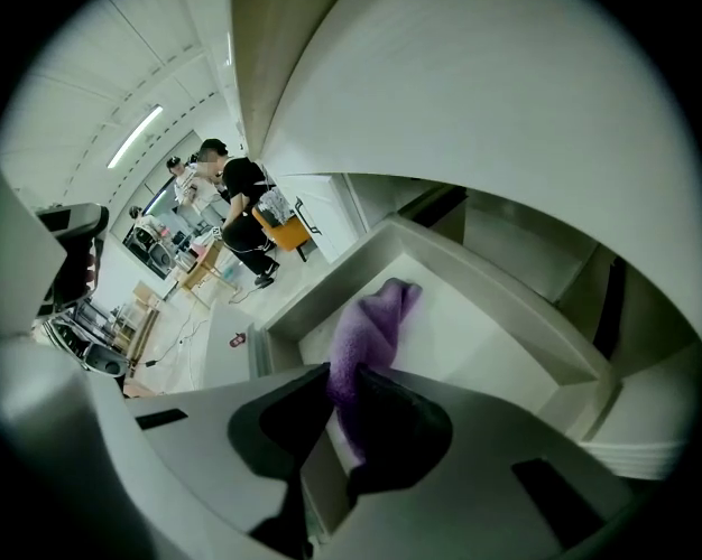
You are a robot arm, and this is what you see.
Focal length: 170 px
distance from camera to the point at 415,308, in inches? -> 7.3 inches
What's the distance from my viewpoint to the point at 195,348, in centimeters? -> 127.2 centimeters
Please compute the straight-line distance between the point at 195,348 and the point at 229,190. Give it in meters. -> 1.552 meters
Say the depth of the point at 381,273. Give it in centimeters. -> 22.7 centimeters
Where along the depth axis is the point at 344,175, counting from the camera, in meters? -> 0.164 meters
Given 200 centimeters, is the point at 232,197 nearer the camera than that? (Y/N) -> Y
